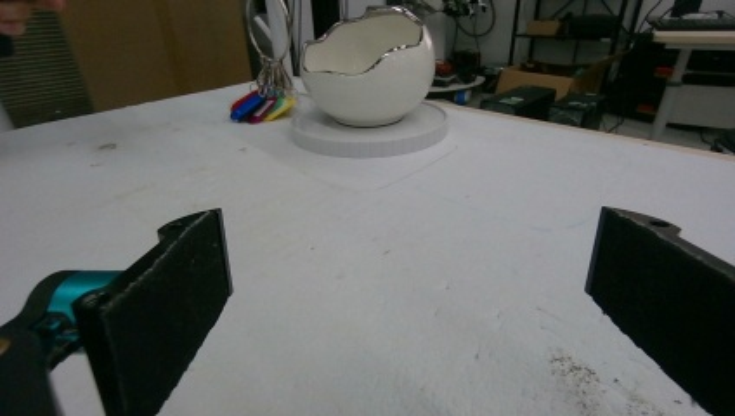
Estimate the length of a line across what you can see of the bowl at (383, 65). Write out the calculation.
Actual size ~ 12.4 cm
Edges: (312, 100), (431, 40)
Apparent size = sqrt((431 - 312)**2 + (100 - 40)**2) = 133 px
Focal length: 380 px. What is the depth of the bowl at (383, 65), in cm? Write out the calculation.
Distance = focal length * actual size / apparent size = 380 * 12.4 / 133 = 35.4 cm
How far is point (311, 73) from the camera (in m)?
0.348
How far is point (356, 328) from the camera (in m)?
0.170
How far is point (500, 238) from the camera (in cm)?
22.4
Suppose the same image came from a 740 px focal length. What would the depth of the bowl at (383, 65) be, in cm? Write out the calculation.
Distance = focal length * actual size / apparent size = 740 * 12.4 / 133 = 69.0 cm
